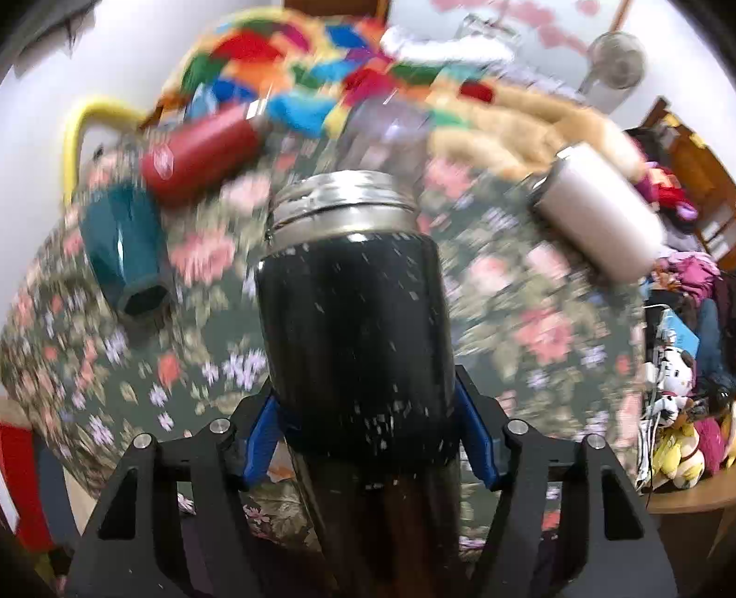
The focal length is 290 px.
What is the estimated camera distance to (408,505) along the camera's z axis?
0.073 meters

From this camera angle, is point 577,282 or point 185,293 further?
point 577,282

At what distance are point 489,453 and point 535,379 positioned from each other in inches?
5.60

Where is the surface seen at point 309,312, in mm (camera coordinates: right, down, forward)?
(-16, 4, 75)

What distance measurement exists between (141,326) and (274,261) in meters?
0.171

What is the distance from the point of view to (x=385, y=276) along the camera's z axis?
0.075 meters

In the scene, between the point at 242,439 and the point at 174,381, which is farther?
the point at 174,381

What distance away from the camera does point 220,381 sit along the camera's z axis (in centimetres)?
15.9

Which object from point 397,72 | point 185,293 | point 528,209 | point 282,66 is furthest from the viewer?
point 397,72

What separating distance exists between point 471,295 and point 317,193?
0.149 m

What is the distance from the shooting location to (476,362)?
7.06 inches

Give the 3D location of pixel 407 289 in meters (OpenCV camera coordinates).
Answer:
(0.011, -0.003, 0.077)

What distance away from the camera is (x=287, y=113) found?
40.1cm

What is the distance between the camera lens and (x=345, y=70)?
0.509 meters

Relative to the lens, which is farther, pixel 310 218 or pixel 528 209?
pixel 528 209

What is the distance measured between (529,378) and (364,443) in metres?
0.157

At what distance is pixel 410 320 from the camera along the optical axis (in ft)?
0.253

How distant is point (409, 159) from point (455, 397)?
14.1 centimetres

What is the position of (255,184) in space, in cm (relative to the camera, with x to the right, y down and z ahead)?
(-10.1, -10.2, 22.7)

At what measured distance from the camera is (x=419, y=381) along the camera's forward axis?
0.077 meters

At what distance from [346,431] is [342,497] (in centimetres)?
2.5

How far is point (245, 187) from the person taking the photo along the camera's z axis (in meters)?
0.225

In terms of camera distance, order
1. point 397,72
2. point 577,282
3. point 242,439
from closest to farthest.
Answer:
point 242,439
point 577,282
point 397,72
